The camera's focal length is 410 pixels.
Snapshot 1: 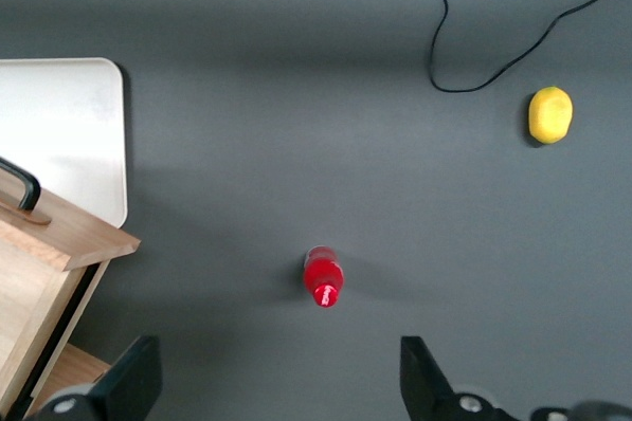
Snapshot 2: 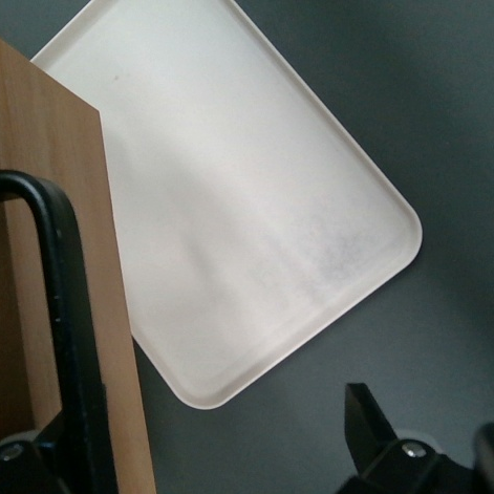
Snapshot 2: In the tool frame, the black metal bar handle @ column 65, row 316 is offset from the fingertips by 4.1 cm left, 4.0 cm up and 3.8 cm back.
